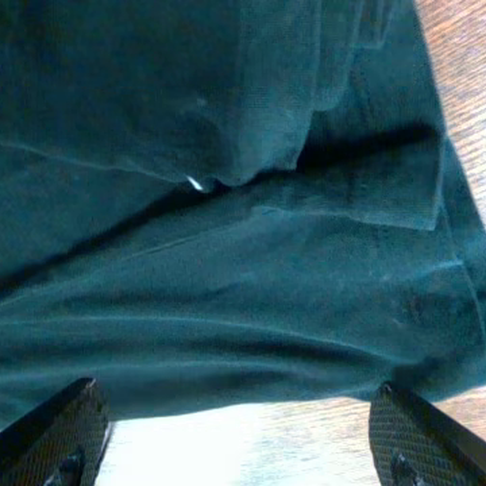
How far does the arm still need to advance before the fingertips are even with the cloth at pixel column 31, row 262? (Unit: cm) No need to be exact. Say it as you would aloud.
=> Thirteen centimetres
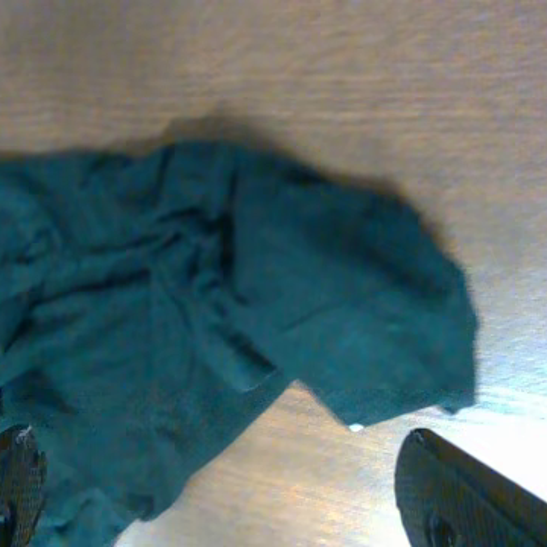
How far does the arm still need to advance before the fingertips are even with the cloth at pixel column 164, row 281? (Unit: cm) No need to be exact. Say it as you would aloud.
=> Twenty-four centimetres
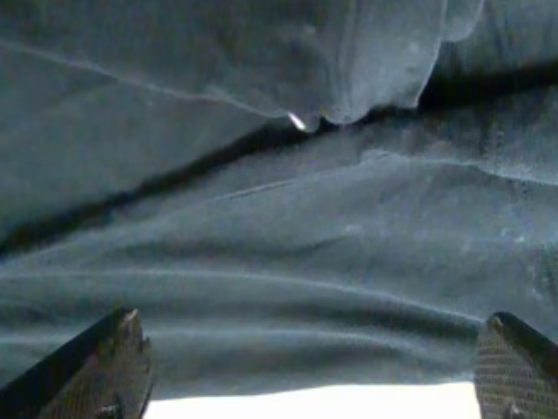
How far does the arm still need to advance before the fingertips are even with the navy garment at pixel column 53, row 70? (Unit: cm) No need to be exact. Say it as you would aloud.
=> Thirteen centimetres
